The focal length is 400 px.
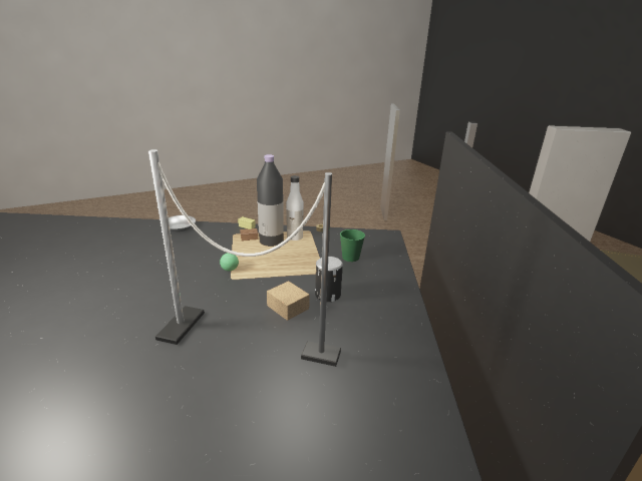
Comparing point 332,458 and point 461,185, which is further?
point 461,185

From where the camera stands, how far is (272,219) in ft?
4.438

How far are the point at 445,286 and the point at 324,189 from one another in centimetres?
74.5

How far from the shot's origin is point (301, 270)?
1.260 meters

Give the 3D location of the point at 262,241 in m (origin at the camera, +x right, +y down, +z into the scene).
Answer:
(-0.207, 0.002, 1.399)

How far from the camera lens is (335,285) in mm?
1085

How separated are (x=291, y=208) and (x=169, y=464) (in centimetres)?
88.1

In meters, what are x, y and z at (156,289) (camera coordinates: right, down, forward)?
(-0.472, 0.140, 1.142)

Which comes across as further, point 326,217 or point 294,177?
point 294,177

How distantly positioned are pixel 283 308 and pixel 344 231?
407mm

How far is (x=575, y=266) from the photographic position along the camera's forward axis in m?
0.628

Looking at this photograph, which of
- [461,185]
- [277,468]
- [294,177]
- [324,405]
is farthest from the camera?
[294,177]

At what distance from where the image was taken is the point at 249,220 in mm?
1512

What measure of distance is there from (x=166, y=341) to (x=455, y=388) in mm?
820

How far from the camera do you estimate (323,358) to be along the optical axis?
35.15 inches

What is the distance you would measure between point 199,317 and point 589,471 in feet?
2.766

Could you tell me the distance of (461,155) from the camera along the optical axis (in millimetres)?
1207

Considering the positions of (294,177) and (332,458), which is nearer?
(332,458)

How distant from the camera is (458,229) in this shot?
1.203 m

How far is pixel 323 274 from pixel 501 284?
1.344ft

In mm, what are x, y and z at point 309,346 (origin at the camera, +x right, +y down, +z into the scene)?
(-27, 247, 926)

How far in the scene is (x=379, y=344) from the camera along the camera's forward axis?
0.962 m

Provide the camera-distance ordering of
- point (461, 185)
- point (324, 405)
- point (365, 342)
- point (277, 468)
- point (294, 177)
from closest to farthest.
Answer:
point (277, 468) → point (324, 405) → point (365, 342) → point (461, 185) → point (294, 177)
